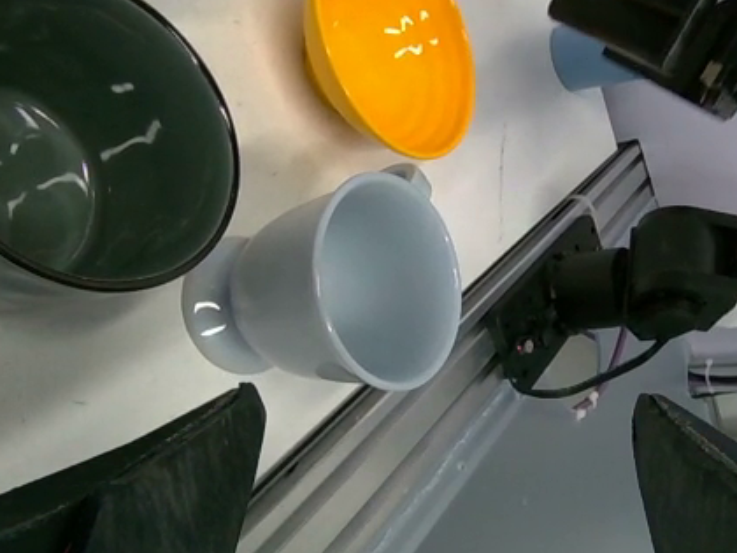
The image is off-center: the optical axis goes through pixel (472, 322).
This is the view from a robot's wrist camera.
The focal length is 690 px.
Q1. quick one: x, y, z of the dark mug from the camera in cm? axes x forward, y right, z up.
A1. (25.2, -14.7, 6.5)

